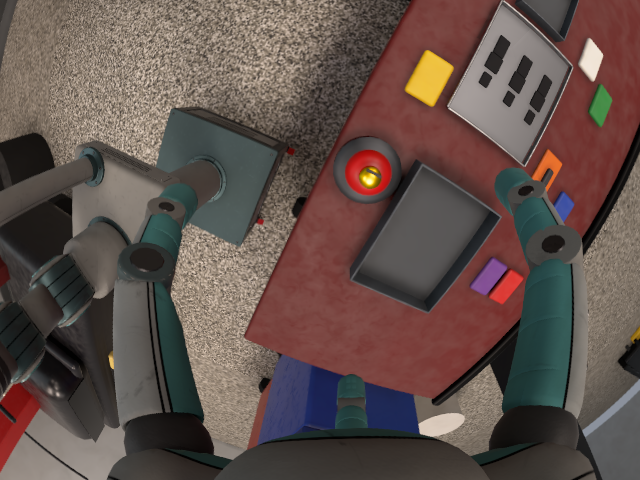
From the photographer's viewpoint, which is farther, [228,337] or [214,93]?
[228,337]

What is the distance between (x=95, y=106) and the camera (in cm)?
121.9

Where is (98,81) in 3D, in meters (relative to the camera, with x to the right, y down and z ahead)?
(-1.336, -0.956, 1.148)

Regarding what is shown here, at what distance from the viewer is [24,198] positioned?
28.0 cm

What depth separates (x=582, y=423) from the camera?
2.811m

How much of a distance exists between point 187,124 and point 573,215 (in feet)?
4.307

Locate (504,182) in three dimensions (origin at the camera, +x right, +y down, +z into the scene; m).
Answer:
(0.093, -0.029, 0.120)

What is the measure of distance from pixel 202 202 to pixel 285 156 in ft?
1.735

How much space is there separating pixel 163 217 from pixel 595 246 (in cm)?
244.1

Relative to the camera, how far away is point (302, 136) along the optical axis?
127.9cm

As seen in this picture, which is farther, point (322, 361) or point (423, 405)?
point (423, 405)

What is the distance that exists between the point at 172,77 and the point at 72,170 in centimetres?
108.2

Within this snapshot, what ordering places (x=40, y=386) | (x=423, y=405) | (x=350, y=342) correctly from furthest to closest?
(x=423, y=405) > (x=40, y=386) > (x=350, y=342)

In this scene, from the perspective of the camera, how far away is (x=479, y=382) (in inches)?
79.87

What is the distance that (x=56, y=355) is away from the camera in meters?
0.991

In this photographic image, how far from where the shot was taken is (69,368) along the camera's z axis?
1.013m

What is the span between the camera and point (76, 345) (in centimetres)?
107.7

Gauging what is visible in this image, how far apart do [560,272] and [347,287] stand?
556 millimetres

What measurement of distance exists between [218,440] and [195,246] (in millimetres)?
2979

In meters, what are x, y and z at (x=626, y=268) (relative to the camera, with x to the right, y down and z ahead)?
(2.689, 0.250, 1.424)

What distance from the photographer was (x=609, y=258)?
4.606 ft

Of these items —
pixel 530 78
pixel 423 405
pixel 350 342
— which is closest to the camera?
pixel 530 78

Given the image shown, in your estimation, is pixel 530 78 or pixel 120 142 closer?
pixel 530 78
